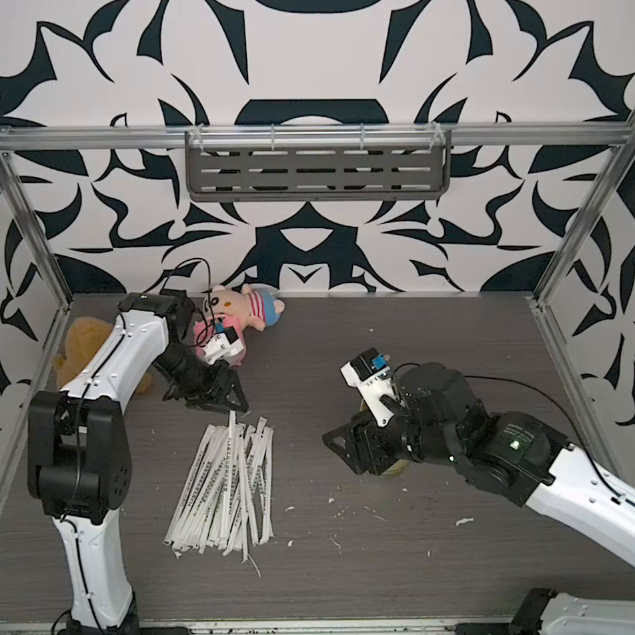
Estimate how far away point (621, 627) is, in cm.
54.6
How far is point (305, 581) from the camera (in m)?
0.830
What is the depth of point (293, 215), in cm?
110.7
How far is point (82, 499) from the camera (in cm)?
52.8
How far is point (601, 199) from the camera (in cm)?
103.6
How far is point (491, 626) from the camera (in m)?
0.775
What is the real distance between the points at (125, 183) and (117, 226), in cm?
12.2
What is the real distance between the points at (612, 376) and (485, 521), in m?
0.429
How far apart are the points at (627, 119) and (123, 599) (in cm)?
116.7
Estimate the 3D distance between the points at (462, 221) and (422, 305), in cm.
21.5
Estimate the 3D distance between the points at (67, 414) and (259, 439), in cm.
47.7
